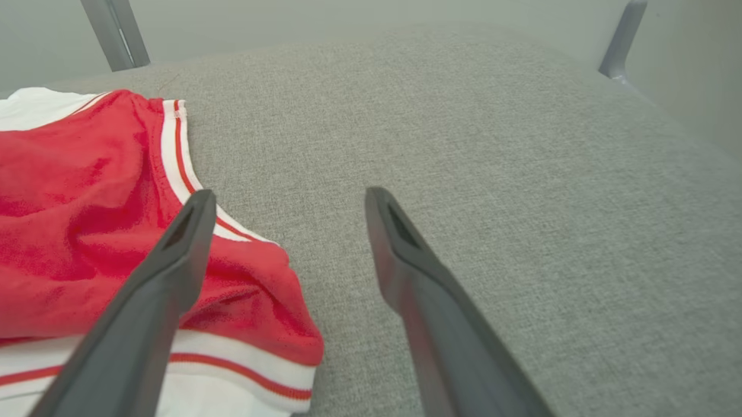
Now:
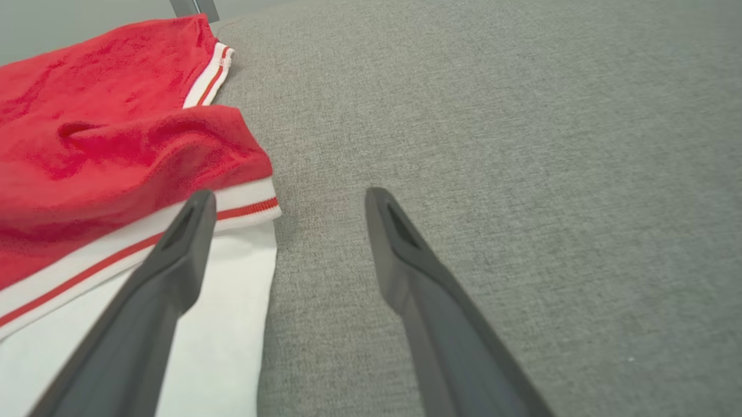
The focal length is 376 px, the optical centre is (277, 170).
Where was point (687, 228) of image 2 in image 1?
[494, 299]
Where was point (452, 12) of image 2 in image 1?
[340, 83]
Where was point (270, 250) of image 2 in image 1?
hidden
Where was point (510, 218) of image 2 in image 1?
[351, 288]
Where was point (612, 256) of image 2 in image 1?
hidden
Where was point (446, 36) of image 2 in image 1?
[330, 107]
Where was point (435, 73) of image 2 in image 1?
[314, 143]
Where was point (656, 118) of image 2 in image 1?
[485, 195]
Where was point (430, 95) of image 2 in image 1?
[306, 165]
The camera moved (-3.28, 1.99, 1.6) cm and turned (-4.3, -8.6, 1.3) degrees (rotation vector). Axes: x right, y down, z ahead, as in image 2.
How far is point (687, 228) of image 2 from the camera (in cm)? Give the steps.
Same point in image 1: (494, 299)
Lens distortion: too large to triangulate
Depth ≈ 13.0 cm
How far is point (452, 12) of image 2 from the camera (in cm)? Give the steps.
Same point in image 1: (340, 83)
Lens distortion: small
Corrected for the turn = (340, 83) rotated by (4.3, 8.6, -1.3) degrees = (400, 47)
Shift in x = 400 - 452 = -52 px
Pixels from centre = 400 - 277 = 123 px
Depth = (focal length · move right - pixels from centre · move ahead) / shift = (376 · (-3.28) - 123 · 1.6) / (-52) = (-1233.28 - 196.8) / (-52) = -1430.08 / (-52) = 27.5 cm
